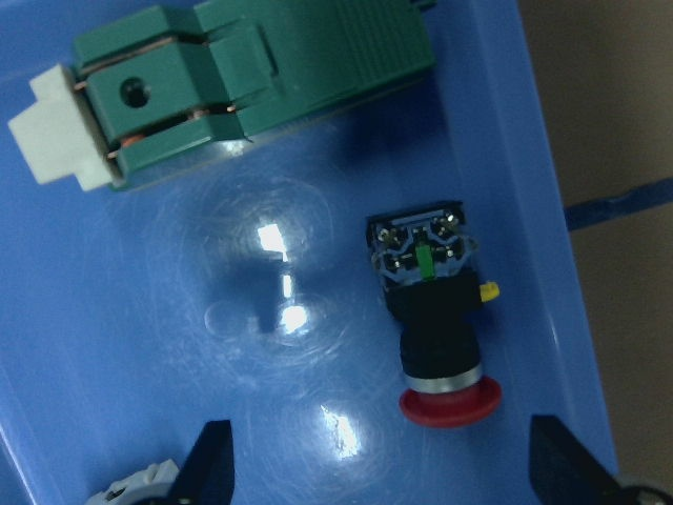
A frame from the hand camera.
- How far back from the lens is the spot at pixel <144, 140>, in inches?
= 5.8
- How far back from the lens is the spot at pixel <630, 129>, in inches?
= 7.6
- How far back from the lens is the spot at pixel <592, 56>, in inches?
= 7.3
- How far back from the lens is the spot at pixel <235, 360>, in inches?
= 8.0
- How far back from the lens is the spot at pixel <172, 294>, in inches?
= 7.8
- How far back from the lens is the spot at pixel <63, 49>, in inches?
= 6.9
- Camera distance of the spot at pixel <532, 269>, in inches?
= 7.0
